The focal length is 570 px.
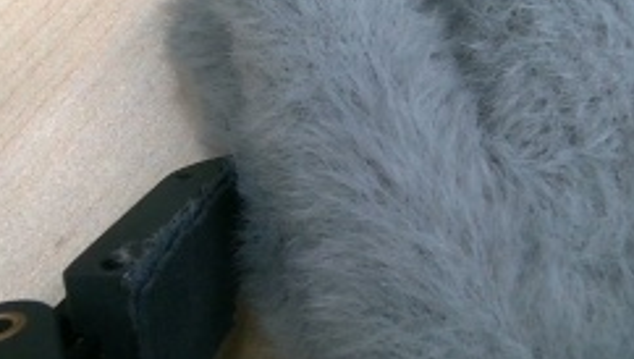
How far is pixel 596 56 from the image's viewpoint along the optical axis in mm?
71

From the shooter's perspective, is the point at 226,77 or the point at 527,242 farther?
the point at 226,77

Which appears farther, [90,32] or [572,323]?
[90,32]

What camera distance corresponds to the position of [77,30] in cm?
11.9

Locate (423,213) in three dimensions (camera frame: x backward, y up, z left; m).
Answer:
(-0.073, -0.004, -0.014)

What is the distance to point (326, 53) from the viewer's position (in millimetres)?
80

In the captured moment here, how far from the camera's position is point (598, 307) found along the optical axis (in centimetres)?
6.8

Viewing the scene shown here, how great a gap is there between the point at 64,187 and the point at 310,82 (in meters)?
0.06

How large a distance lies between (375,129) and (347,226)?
1.4cm

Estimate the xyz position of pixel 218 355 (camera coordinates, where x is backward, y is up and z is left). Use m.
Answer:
(-0.093, -0.027, 0.015)

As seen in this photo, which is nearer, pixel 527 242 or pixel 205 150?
pixel 527 242

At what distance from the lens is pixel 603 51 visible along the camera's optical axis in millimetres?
71

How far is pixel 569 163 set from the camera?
2.80 inches

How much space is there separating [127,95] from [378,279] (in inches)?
2.68

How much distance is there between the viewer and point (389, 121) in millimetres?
76

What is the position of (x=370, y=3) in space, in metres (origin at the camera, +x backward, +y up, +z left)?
(-0.081, 0.025, -0.008)

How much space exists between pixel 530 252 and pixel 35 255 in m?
0.08

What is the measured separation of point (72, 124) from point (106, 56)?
0.01 meters

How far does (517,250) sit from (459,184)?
0.037ft

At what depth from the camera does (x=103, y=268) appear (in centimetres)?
6.6

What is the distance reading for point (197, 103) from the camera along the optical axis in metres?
0.11
